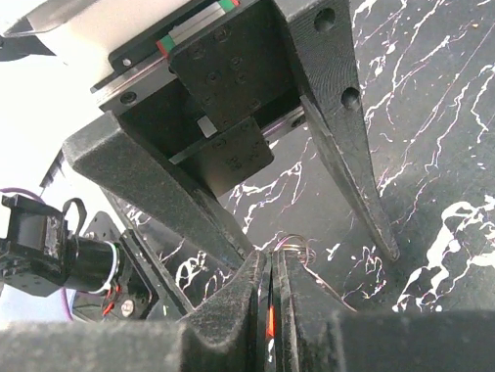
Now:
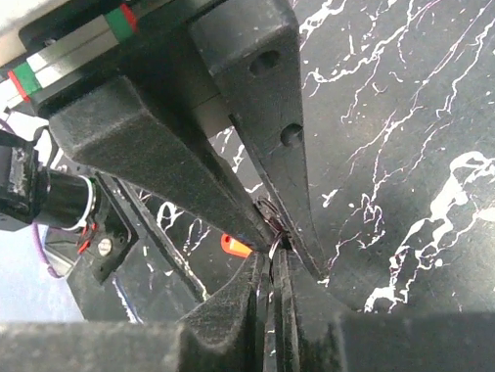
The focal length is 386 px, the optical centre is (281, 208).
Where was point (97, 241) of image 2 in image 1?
[120, 302]
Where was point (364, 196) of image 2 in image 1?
[364, 248]
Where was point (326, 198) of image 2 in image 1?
[330, 252]
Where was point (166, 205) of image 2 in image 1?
[184, 265]
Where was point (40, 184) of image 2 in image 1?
[70, 250]
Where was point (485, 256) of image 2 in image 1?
[482, 301]
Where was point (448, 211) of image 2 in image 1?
[443, 259]
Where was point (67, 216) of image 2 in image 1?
[93, 280]
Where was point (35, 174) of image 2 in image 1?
[65, 241]
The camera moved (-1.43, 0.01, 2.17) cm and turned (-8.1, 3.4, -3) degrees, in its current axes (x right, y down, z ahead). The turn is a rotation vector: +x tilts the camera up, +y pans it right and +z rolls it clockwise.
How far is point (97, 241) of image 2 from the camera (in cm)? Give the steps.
In image 1: (120, 302)
Lens distortion: small
Without the rotation = (120, 302) rotated by (8.1, -3.4, 3) degrees = (93, 238)
Shift in x = 93 - 97 = -4 px, too small to triangulate
Depth by eye ~ 42.5 cm
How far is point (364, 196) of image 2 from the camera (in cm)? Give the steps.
In image 1: (364, 248)
Lens distortion: small
Without the rotation = (364, 248) rotated by (8.1, -3.4, 3) degrees = (339, 197)
Shift in x = 339 - 364 = -25 px
Pixels from centre = 339 - 281 = 58 px
Depth = (focal length * move right - pixels from centre * move ahead) / shift = (386 * (-1.43) - 58 * 2.17) / (-25) = (-551.98 - 125.86) / (-25) = -677.84 / (-25) = 27.1 cm
